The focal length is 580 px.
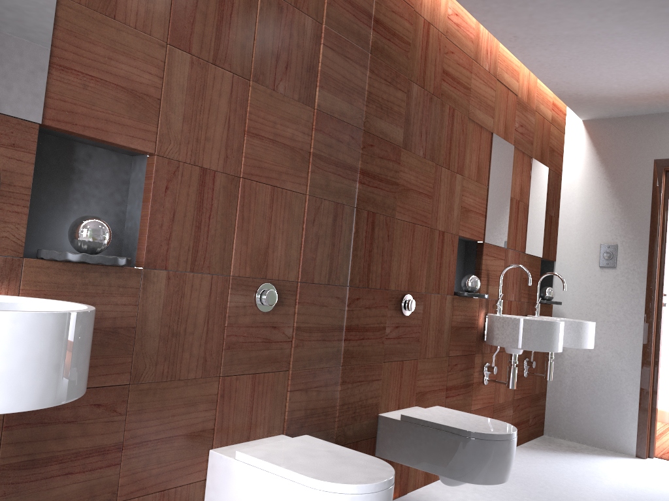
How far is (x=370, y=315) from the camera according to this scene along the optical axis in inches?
87.8

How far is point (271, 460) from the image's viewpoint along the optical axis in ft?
5.46

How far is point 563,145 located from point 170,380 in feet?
4.62

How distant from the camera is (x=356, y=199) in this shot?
7.63 feet

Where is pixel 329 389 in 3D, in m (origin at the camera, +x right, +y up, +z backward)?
(-0.02, -0.54, -2.24)

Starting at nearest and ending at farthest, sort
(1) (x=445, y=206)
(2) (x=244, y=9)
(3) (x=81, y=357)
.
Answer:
(3) (x=81, y=357) < (2) (x=244, y=9) < (1) (x=445, y=206)

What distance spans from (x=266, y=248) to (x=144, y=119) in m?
0.59

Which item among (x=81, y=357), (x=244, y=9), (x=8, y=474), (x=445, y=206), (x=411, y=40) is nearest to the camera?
(x=81, y=357)

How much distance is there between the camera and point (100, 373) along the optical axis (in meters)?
1.51

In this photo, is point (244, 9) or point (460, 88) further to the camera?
point (460, 88)

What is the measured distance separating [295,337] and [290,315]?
84mm

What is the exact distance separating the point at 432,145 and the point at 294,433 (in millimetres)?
1164

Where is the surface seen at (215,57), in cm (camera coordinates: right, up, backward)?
(-36, 59, -176)

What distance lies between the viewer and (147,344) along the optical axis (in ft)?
5.30

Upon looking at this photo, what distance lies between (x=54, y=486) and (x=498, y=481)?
1298 millimetres

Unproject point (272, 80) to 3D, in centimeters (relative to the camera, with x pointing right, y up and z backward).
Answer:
(-21, 57, -195)

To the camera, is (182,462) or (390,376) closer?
(182,462)

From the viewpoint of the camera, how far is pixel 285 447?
71.1 inches

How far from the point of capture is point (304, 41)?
2064mm

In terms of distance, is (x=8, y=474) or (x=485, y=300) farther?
(x=485, y=300)

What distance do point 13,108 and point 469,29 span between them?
1518 millimetres

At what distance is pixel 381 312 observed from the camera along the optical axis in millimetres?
2201

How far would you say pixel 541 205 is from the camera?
1860mm
